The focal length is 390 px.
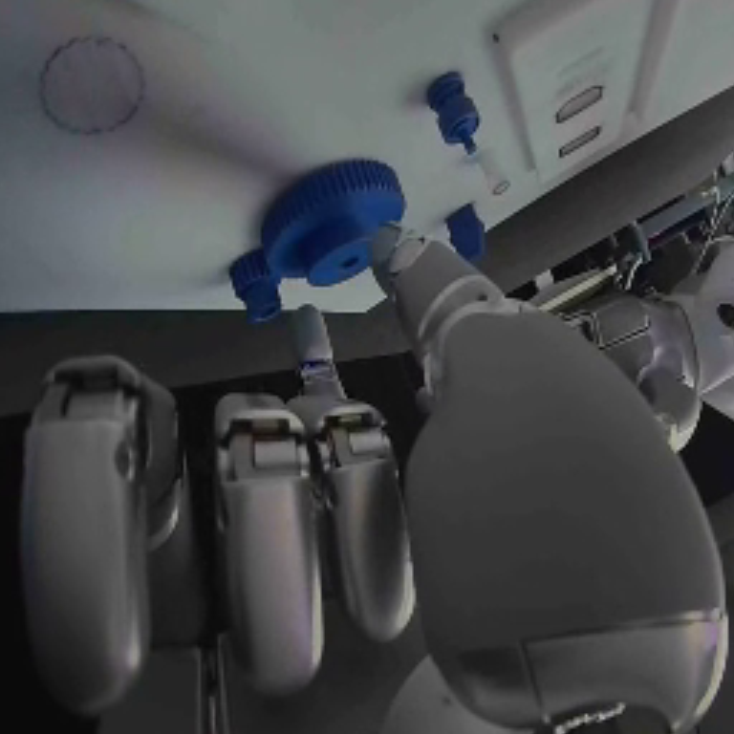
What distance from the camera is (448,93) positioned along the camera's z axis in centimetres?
10.9

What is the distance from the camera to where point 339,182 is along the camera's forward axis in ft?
0.426

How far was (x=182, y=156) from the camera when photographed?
0.094 m

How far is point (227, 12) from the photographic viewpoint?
6.4 centimetres

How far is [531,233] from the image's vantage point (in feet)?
1.141

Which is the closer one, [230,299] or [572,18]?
[572,18]

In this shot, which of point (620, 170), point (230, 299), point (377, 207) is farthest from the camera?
point (620, 170)

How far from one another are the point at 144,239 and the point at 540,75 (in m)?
0.141

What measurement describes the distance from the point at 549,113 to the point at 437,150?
0.049 m

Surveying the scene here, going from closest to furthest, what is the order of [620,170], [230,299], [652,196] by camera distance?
[230,299] < [620,170] < [652,196]

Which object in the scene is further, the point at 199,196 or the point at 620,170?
the point at 620,170

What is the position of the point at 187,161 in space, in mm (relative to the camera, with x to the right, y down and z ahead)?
(-52, -46, 97)

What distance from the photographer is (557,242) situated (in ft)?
1.367

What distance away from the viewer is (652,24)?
9.8 centimetres

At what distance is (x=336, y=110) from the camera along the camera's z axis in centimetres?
10.6

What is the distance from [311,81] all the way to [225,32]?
2.9 centimetres

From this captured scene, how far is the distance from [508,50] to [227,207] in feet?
0.329

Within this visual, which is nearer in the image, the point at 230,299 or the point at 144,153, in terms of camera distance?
the point at 144,153

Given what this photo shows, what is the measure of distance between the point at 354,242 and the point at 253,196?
41mm

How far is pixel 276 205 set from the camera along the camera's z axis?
0.446 feet

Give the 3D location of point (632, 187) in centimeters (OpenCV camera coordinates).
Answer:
(28.1, -15.6, 33.1)

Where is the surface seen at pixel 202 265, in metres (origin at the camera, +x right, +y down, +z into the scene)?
(-0.068, -0.033, 0.148)

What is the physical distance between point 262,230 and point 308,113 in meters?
0.052
